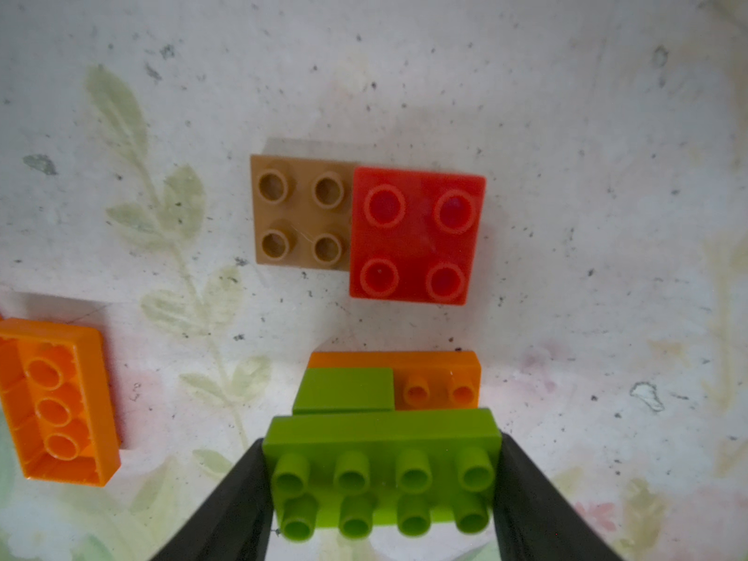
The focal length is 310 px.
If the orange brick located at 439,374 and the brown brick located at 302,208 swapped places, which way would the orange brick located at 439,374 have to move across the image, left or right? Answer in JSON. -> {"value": "left"}
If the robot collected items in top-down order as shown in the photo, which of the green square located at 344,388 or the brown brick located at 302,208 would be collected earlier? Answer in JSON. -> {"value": "the brown brick"}
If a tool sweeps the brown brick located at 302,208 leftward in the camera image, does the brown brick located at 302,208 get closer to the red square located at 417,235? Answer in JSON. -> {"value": "no"}
